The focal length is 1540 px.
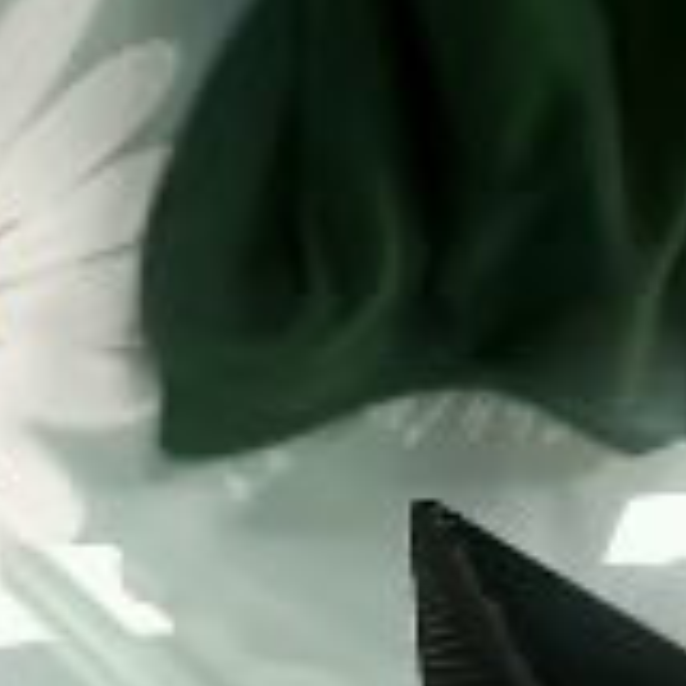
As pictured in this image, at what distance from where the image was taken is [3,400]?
0.771ft

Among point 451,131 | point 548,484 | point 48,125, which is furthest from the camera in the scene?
point 548,484

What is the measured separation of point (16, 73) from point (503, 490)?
16.9 cm

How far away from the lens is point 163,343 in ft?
0.831

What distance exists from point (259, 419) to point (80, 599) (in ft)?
0.146

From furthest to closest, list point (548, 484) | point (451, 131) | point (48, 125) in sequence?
1. point (548, 484)
2. point (451, 131)
3. point (48, 125)

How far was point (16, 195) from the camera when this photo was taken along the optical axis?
8.83 inches

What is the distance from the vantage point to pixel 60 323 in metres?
0.238

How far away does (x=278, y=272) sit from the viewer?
0.865 ft

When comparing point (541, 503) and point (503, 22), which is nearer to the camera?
point (503, 22)

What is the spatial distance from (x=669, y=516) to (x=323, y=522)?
13.8 centimetres

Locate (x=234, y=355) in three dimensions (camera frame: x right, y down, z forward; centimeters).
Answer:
(-1.9, 0.2, 26.3)

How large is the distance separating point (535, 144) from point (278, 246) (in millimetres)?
49

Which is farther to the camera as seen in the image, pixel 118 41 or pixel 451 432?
pixel 451 432

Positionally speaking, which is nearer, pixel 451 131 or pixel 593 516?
pixel 451 131

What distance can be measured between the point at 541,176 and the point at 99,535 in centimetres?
10.0

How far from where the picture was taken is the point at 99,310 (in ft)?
0.798

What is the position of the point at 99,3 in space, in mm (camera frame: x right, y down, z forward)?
(-36, -50, 224)

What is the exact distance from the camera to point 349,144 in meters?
0.259

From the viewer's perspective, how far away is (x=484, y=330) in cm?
29.7

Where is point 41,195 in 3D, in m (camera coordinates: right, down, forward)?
(-0.045, -0.022, 0.228)

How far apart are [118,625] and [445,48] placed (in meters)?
0.116

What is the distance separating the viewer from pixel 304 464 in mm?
294
